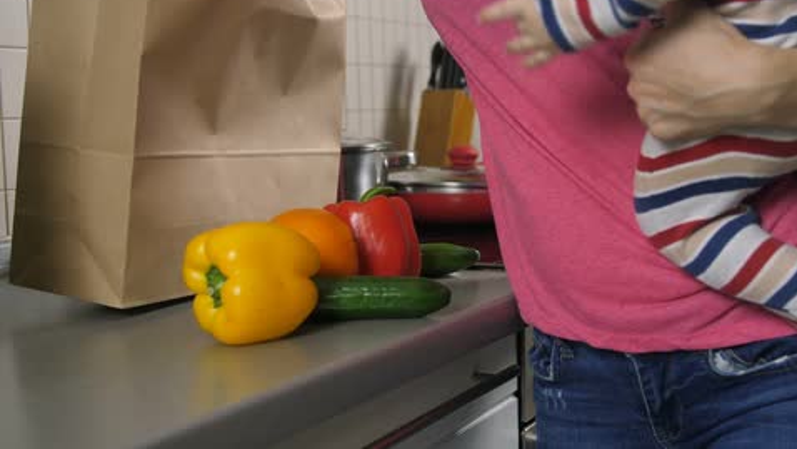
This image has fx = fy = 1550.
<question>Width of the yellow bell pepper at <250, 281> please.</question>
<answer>0.09m</answer>
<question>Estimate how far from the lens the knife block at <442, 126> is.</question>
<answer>2.06m</answer>
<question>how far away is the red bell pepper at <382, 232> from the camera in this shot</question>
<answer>1.26m</answer>
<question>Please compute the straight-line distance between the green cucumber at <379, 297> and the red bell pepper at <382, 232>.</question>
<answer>0.11m</answer>
